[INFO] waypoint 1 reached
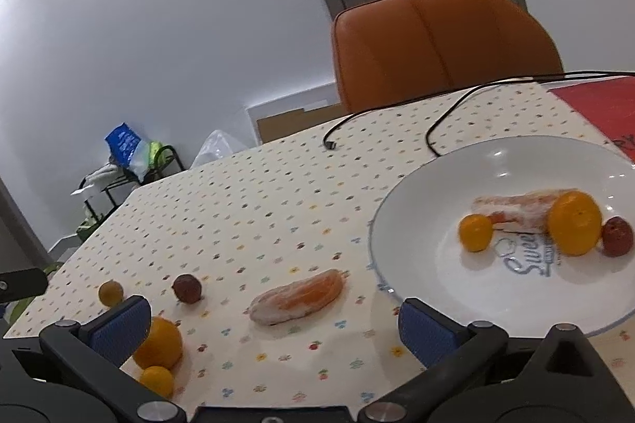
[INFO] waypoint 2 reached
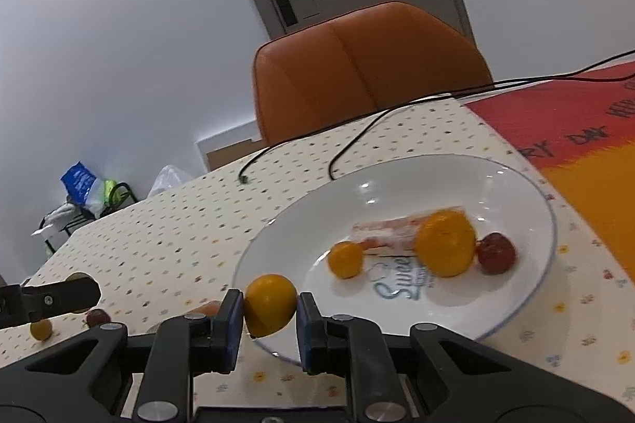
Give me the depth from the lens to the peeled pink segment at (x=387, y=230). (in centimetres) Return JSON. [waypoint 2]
{"estimate_cm": 26.1}

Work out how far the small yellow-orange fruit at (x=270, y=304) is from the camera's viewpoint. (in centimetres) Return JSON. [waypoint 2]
{"estimate_cm": 12.7}

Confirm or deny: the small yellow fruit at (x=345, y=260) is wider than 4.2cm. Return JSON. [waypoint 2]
{"estimate": false}

